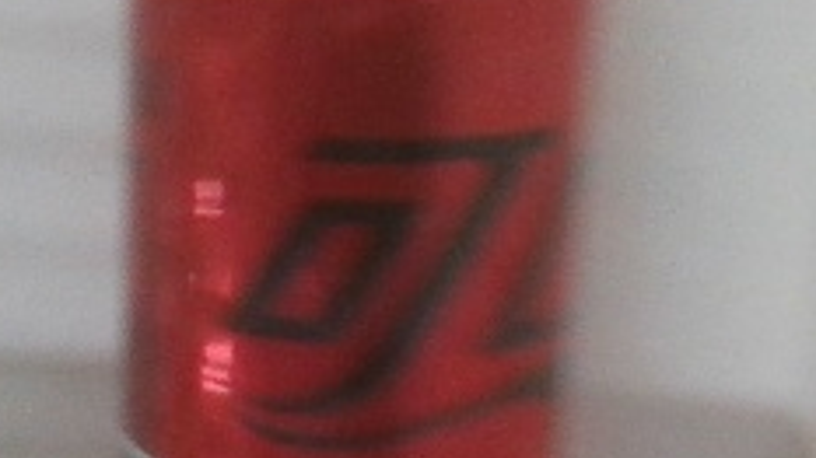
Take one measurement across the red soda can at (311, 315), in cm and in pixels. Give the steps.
Physical size ~ 5.2 cm
Opposite edges: (132, 312), (559, 320)
Apparent size = sqrt((559 - 132)**2 + (320 - 312)**2) = 427 px
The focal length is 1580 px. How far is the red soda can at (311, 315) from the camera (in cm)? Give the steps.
Distance from the camera = focal length * physical size / apparent size = 1580 * 5.2 / 427 = 19.2 cm
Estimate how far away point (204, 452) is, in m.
0.183
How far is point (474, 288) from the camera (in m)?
0.182
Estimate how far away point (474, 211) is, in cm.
17.9
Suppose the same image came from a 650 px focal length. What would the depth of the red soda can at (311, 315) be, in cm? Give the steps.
Distance from the camera = focal length * physical size / apparent size = 650 * 5.2 / 427 = 7.9 cm
